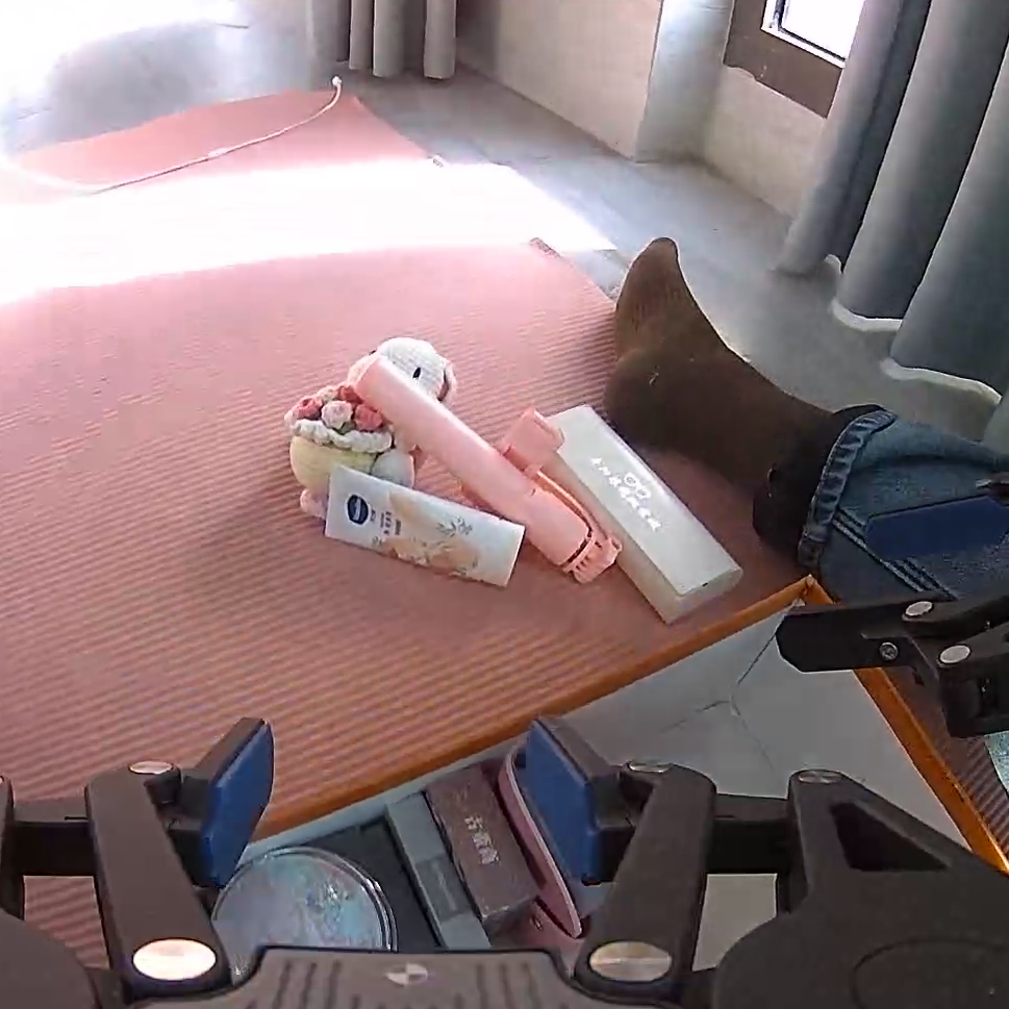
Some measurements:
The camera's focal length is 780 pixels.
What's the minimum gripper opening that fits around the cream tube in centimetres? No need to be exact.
4
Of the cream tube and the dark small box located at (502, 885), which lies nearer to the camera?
dark small box
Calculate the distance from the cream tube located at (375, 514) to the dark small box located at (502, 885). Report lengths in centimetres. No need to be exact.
21
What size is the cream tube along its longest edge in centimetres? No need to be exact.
10
